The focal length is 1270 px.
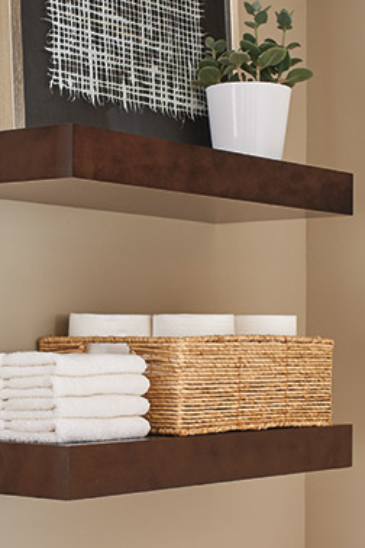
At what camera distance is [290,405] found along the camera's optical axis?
1903 mm

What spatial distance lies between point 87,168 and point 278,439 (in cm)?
54

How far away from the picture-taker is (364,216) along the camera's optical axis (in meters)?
2.33

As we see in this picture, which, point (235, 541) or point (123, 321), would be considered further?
point (235, 541)

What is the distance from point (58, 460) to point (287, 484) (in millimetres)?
924

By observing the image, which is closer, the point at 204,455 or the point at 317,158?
the point at 204,455

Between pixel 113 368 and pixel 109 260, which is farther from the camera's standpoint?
pixel 109 260

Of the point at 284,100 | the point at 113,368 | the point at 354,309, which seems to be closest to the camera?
the point at 113,368

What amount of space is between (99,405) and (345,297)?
34.5 inches

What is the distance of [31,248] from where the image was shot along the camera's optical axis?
6.03 ft

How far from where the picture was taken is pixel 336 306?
2.37m

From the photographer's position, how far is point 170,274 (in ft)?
6.87

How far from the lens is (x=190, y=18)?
2.05 m

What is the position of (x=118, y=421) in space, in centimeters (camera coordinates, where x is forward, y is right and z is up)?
(162, -8, -19)

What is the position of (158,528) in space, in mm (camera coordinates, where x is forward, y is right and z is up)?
(2044, -39, -413)

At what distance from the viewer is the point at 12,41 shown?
1737mm

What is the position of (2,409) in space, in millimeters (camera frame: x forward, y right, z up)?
(1604, -228, -171)

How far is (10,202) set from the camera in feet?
5.94

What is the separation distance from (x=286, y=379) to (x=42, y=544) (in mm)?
433

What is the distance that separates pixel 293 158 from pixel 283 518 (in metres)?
0.67

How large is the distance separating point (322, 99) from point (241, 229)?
0.33 meters

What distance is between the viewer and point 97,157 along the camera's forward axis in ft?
5.17

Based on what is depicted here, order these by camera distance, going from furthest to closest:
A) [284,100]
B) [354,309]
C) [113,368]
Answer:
[354,309]
[284,100]
[113,368]
